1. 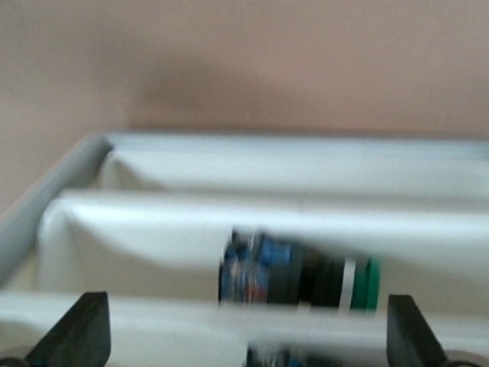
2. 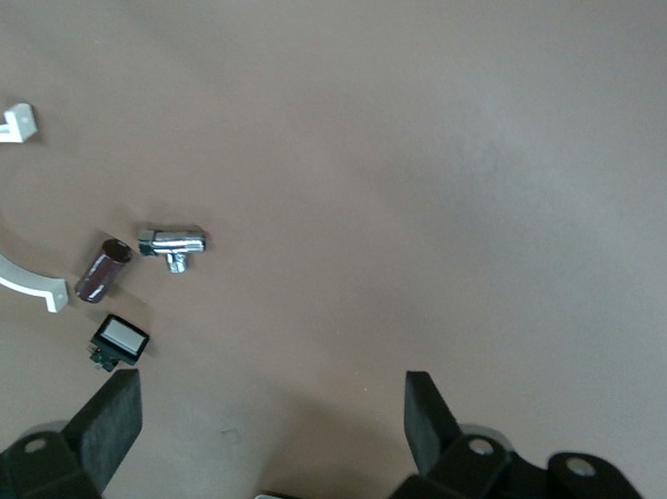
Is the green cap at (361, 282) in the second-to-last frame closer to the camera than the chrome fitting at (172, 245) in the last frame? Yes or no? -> yes
